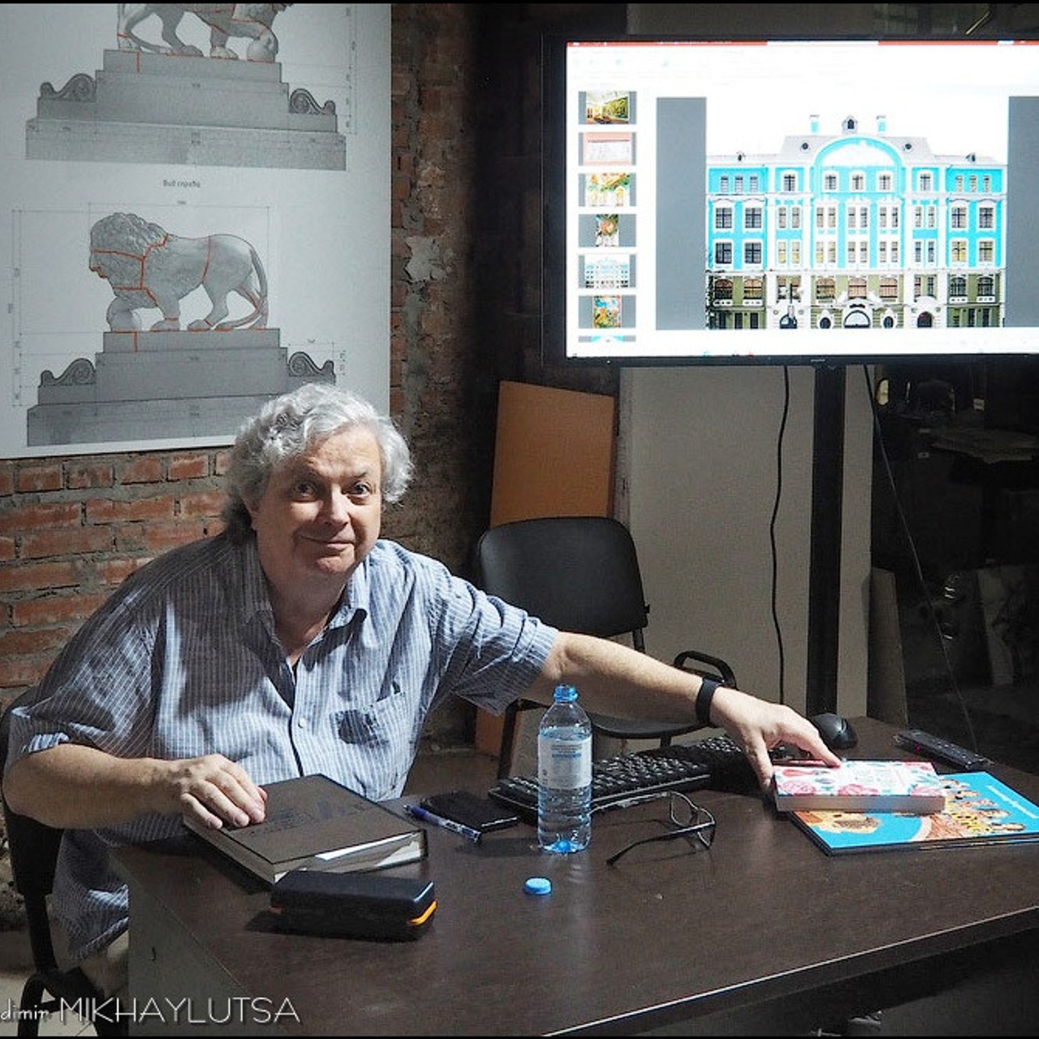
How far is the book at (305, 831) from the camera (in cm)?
176.7
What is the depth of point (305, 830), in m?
1.752
